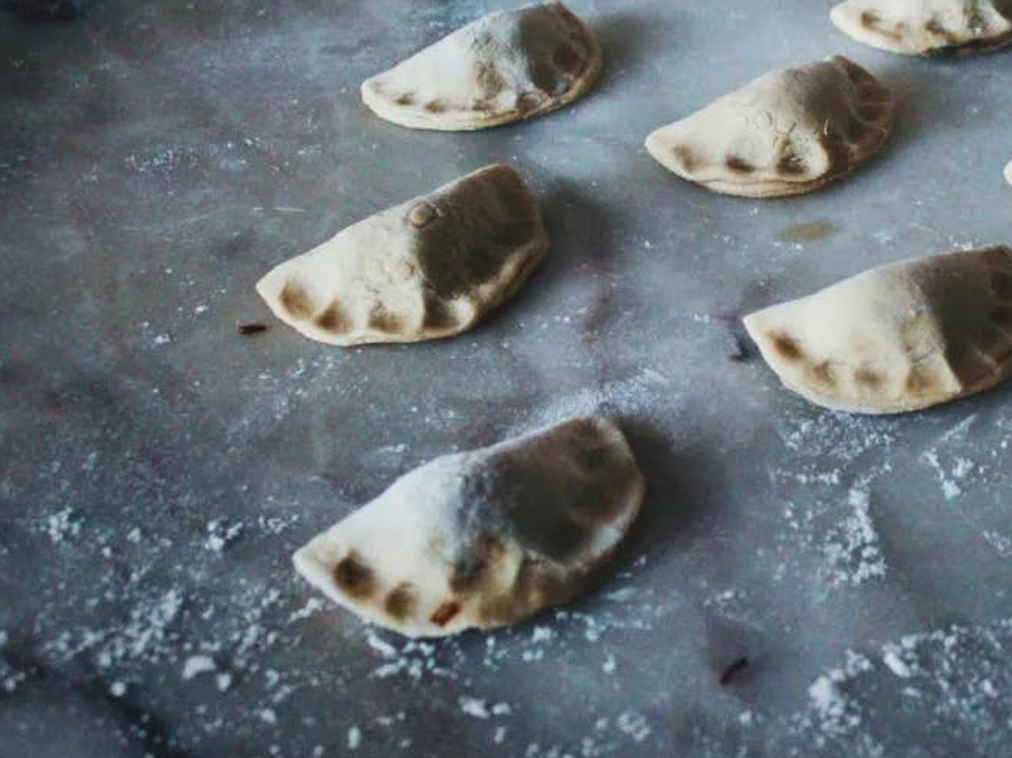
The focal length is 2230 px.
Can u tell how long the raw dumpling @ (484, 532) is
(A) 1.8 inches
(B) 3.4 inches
B
